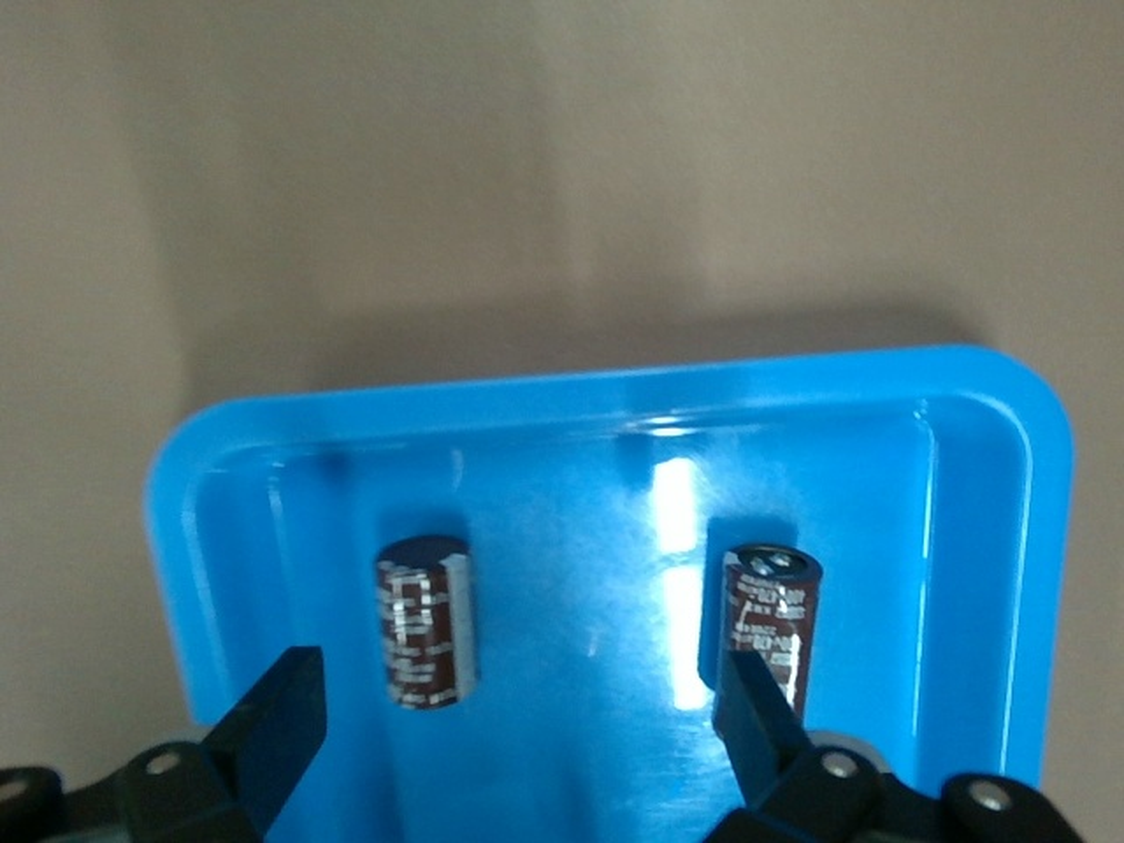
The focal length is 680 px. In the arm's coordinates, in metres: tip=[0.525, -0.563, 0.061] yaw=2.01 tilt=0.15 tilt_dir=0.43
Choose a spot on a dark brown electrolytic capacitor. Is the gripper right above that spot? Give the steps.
Dark brown electrolytic capacitor: pixel (770, 578)
Spot straight below the gripper: (536, 567)
Error right in the image ~ 0.070 m
Error up in the image ~ 0.007 m
Image right, in the arm's axes = (cos(yaw), sin(yaw)) = (cos(2.01), sin(2.01)) = (-0.425, 0.905)
Image up, in the arm's axes = (-sin(yaw), cos(yaw)) = (-0.905, -0.425)
Move = error right * image right + error up * image up = 0.070 * (-0.425, 0.905) + 0.007 * (-0.905, -0.425) = (-0.036, 0.060) m
New position = tip + move = (0.525, -0.563) + (-0.036, 0.060) = (0.489, -0.503) m
Distance to move = sqrt((-0.036)**2 + 0.060**2) = 0.070 m
Lined up (within 0.02 m)? 0.070 >= 0.02, so no
